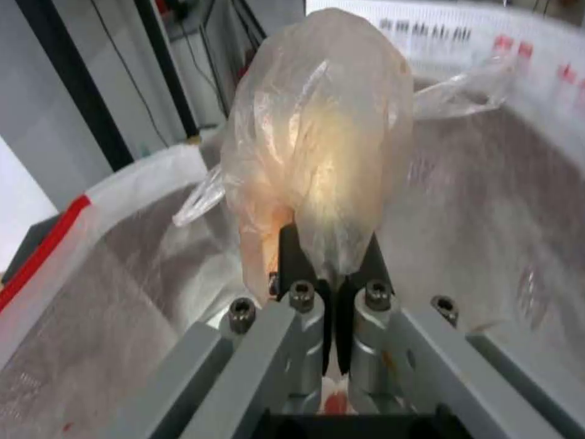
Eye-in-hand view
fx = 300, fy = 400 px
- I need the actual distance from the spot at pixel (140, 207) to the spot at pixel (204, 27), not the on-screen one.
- 1.64 meters
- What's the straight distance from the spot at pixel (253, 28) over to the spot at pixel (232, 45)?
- 0.19 meters
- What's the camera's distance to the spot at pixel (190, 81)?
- 1.63 meters
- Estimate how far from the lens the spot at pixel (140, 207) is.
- 0.24 meters
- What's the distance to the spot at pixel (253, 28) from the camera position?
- 2.28 meters
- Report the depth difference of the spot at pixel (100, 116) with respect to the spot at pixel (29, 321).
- 0.51 meters
